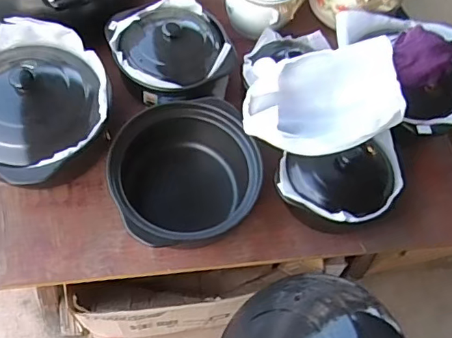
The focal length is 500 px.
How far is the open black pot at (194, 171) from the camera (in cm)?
89.1
